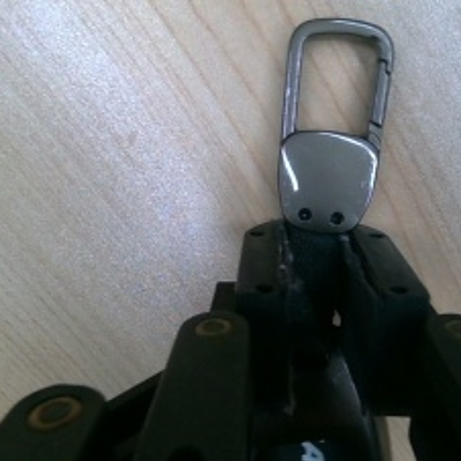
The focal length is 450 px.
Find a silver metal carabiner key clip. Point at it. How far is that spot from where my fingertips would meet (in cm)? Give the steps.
Where the fingertips would meet: pixel (309, 270), depth: about 11.2 cm
Silver metal carabiner key clip: pixel (327, 160), depth: about 8.2 cm
Ahead = object depth - fingertip depth = 8.2 - 11.2 = -3.0 cm
Right of the fingertips: about 0.1 cm
Down from the fingertips: about -2.2 cm
Total distance = sqrt(ahead^2 + right^2 + down^2) = sqrt((-3.0)^2 + 0.1^2 + (-2.2)^2) = 3.7 cm
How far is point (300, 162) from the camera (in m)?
0.08
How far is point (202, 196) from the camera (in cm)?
10.3
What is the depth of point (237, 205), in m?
0.10
